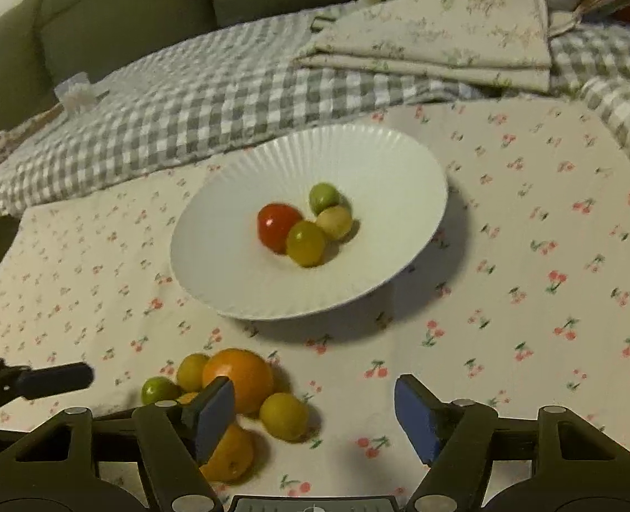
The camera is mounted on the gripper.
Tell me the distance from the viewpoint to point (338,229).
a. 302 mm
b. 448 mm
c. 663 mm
a
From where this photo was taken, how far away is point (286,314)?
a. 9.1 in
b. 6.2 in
a
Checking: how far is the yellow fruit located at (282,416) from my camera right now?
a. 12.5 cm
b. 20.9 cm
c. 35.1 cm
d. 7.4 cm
b
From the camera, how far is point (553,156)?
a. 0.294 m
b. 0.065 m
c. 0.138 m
a
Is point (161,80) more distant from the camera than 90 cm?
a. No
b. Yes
a
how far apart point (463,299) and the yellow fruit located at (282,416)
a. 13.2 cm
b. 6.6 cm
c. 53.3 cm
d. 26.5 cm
a
